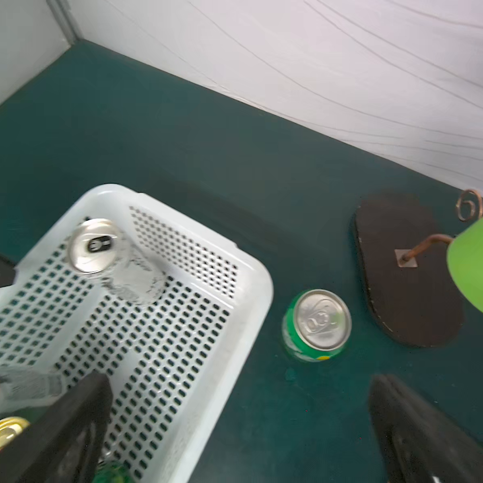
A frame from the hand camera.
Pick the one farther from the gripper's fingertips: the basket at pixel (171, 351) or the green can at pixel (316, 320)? basket
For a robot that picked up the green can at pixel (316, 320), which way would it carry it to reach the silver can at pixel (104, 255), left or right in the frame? left
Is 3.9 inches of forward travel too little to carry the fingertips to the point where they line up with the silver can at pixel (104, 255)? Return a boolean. True
